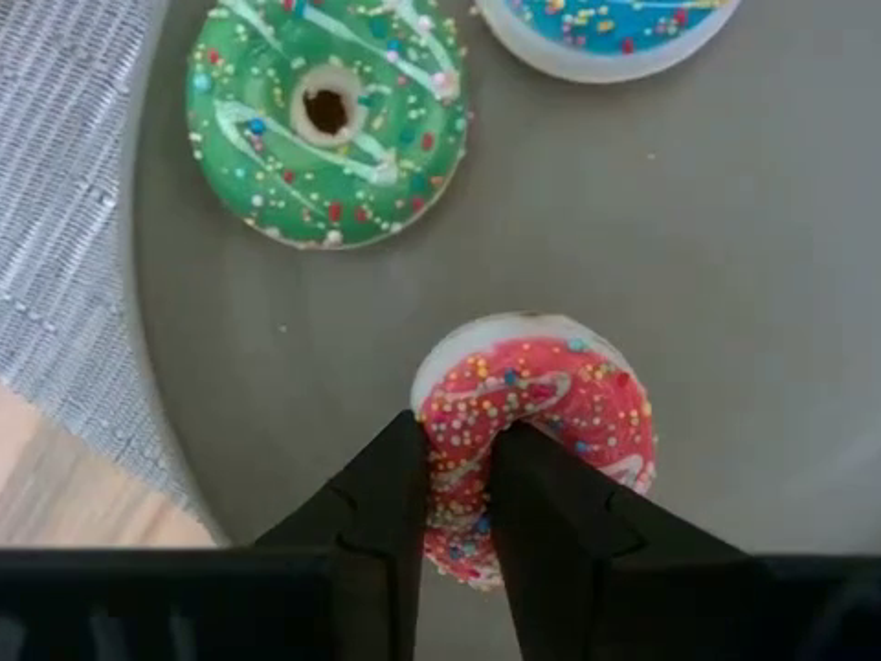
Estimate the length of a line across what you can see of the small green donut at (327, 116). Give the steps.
Real size: about 4.6 cm
Edge pixels: (189, 124), (465, 124)
Size in the image = 465 - 189 = 276 px
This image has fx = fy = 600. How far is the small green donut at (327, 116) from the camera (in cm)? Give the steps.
Distance from the camera = focal length * real size / size in the image = 600 * 4.6 / 276 = 10.0 cm
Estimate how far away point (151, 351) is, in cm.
10.6
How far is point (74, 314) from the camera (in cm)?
13.4
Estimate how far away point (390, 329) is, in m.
0.119
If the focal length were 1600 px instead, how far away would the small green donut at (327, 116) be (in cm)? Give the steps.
Distance from the camera = focal length * real size / size in the image = 1600 * 4.6 / 276 = 26.7 cm
